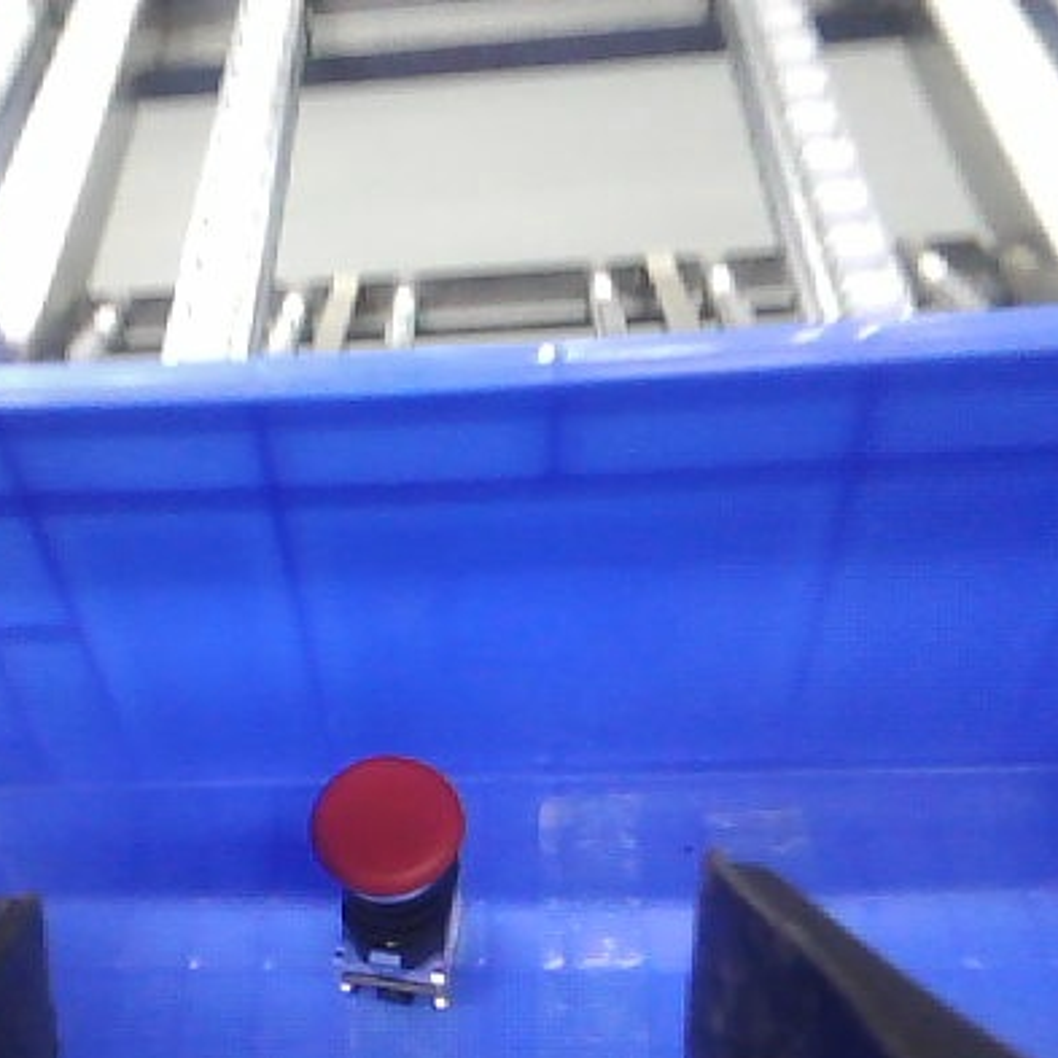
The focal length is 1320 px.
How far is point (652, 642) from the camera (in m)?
0.365
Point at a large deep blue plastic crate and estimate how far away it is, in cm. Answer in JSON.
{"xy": [843, 604], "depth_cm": 35.1}
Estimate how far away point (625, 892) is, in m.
0.394
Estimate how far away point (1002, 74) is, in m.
0.654
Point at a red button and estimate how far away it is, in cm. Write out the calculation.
Pixel: (389, 819)
Endpoints: (313, 826), (464, 826)
Size in pixels = 464 - 313 = 151 px
Physical size ~ 3.8 cm
Depth = focal length * physical size / size in pixels = 1320 * 3.8 / 151 = 33.2 cm
